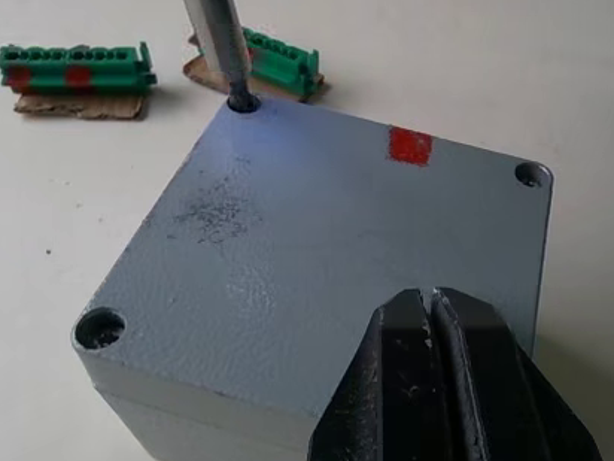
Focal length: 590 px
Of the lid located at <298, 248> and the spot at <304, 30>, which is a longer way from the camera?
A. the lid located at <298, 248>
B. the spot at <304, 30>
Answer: B. the spot at <304, 30>
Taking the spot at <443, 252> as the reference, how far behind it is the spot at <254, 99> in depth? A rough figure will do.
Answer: 3 cm
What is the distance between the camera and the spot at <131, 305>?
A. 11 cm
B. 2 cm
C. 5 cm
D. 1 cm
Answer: A. 11 cm
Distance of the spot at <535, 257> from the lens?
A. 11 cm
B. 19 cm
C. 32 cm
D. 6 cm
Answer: A. 11 cm
